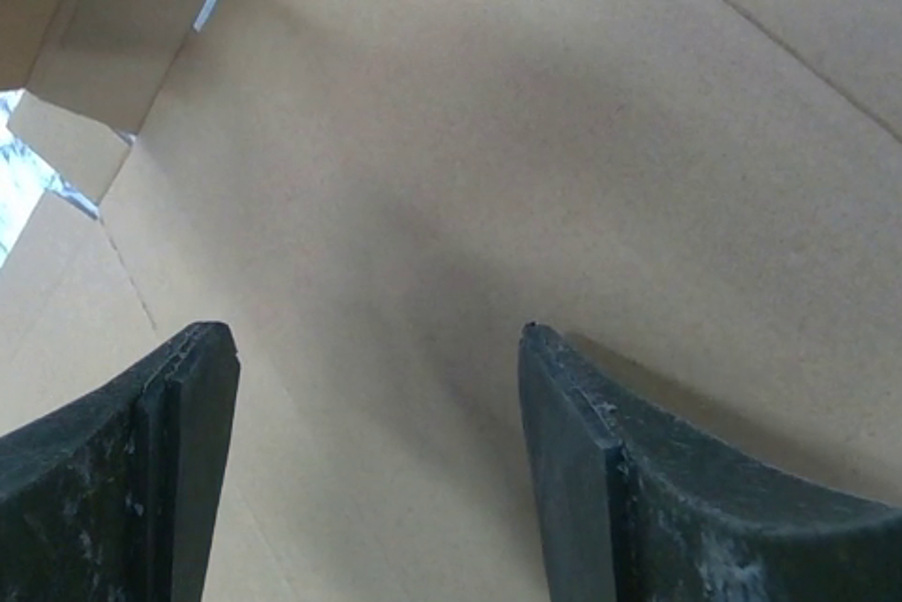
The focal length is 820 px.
The distance separating the cardboard at x=522, y=111 from the fingertips is 5 cm.
